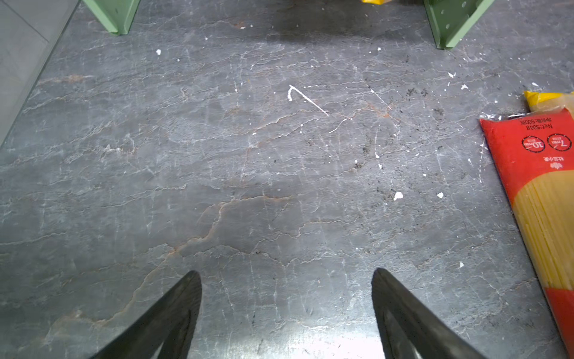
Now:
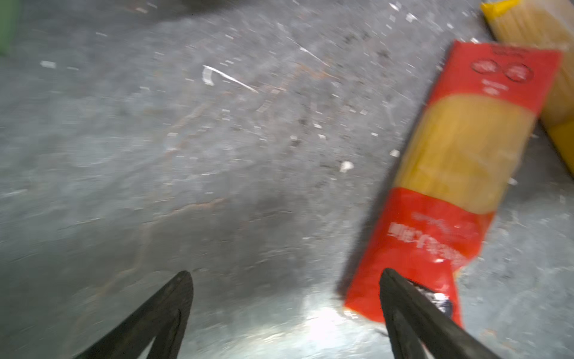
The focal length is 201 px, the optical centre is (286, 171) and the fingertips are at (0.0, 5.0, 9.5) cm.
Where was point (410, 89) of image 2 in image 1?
[458, 144]
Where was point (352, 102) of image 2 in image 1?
[408, 143]
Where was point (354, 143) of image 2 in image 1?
[406, 178]
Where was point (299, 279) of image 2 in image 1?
[347, 283]
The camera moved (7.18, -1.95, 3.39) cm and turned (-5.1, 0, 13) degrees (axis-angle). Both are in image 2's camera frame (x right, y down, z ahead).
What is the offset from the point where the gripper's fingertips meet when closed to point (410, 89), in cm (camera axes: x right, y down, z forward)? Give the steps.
Same point in image 1: (458, 144)
Lens distortion: small
Corrected for the turn = (458, 144) rotated by (5.1, 0, -13) degrees = (449, 86)
Disparity in x = 449 - 410 = 39 px
Pixels from centre = 449 - 286 = 163 px
Depth = (focal length · move right - pixels from centre · move ahead) / disparity = (201 · 7.18 - 163 · 3.39) / 39 = (1443.18 - 552.57) / 39 = 890.61 / 39 = 22.8 cm
Right of the camera ≈ 14.1 cm
Down from the camera ≈ -8.7 cm
From the fingertips = (right, down, depth) - fingertips = (14.1, -8.7, 22.8) - (0.0, 5.0, 9.5) = (14.1, -13.7, 13.3) cm
If I closed now, would that point be between the fingertips? no
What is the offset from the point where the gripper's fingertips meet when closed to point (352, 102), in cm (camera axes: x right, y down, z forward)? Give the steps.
Same point in image 1: (408, 143)
Lens distortion: small
Corrected for the turn = (408, 143) rotated by (5.1, 0, -13) degrees = (399, 97)
Disparity in x = 399 - 352 = 47 px
Pixels from centre = 399 - 286 = 113 px
Depth = (focal length · move right - pixels from centre · move ahead) / disparity = (201 · 7.18 - 113 · 3.39) / 47 = (1443.18 - 383.07) / 47 = 1060.11 / 47 = 22.6 cm
Right of the camera ≈ 7.4 cm
Down from the camera ≈ -7.3 cm
From the fingertips = (right, down, depth) - fingertips = (7.4, -7.3, 22.6) - (0.0, 5.0, 9.5) = (7.4, -12.3, 13.1) cm
If I closed now, would that point be between the fingertips? no
